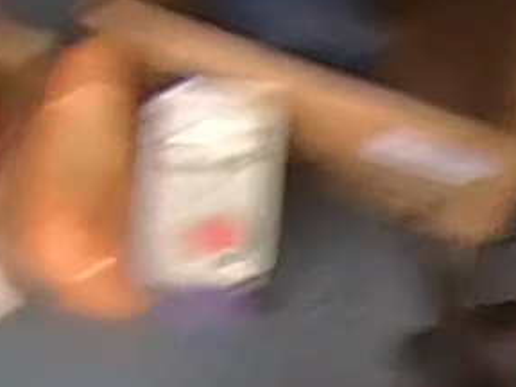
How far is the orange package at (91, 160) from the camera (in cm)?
95.9
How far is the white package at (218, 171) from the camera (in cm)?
95.2
